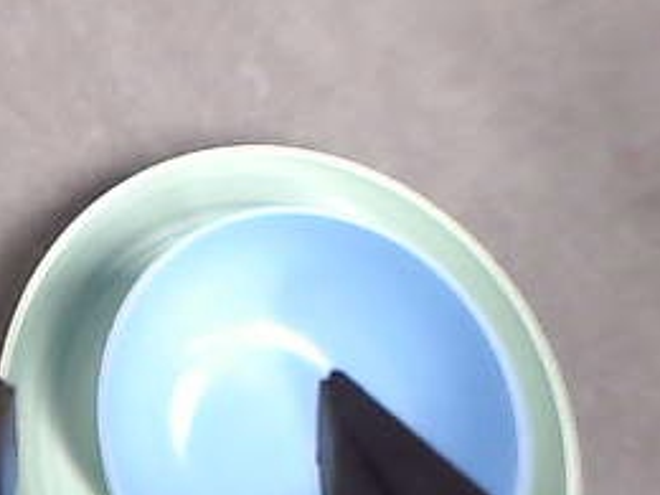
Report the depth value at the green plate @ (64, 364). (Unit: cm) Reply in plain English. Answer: It's roughly 38.6 centimetres from the lens.
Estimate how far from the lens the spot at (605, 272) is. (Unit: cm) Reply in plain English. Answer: About 49.3 centimetres from the camera.
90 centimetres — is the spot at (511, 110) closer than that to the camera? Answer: yes
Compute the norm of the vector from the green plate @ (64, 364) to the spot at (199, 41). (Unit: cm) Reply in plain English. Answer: The distance is about 15.1 centimetres.
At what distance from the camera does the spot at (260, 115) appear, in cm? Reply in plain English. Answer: Around 46.2 centimetres.
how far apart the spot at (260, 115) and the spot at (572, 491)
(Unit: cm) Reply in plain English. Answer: Somewhere around 17.9 centimetres.
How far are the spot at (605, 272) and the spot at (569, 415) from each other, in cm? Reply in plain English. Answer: Roughly 7.8 centimetres.
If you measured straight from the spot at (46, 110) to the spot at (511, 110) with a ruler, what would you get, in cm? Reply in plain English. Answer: About 20.1 centimetres, straight-line.
